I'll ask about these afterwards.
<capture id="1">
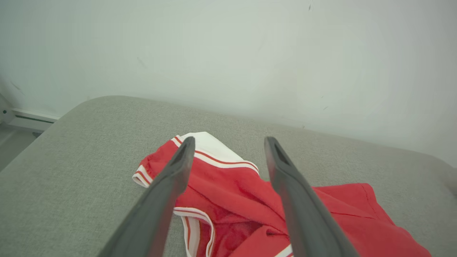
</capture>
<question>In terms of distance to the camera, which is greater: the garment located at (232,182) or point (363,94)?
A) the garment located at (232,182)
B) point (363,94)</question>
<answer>B</answer>
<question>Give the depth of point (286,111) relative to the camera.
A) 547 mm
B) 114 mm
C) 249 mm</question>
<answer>A</answer>
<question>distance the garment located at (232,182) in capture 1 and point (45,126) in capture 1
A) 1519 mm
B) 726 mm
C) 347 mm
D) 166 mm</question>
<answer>B</answer>
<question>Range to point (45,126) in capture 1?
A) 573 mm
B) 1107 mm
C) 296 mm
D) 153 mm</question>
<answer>A</answer>
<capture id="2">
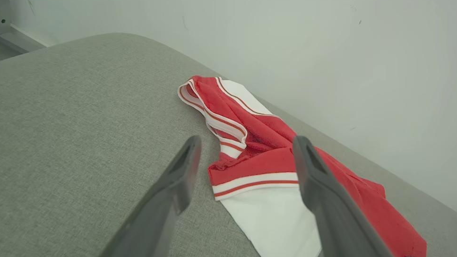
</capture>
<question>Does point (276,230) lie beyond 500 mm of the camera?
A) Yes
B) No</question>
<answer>B</answer>
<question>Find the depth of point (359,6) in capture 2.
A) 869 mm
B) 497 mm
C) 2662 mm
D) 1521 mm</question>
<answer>B</answer>
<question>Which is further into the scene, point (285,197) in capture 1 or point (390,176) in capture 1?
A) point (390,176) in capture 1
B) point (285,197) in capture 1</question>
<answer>A</answer>
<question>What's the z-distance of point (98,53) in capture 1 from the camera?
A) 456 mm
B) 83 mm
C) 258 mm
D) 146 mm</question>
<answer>A</answer>
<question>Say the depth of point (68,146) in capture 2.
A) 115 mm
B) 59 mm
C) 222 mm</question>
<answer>C</answer>
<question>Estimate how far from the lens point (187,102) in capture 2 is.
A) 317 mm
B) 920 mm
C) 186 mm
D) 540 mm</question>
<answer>A</answer>
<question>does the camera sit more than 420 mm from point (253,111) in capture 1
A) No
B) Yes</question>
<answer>B</answer>
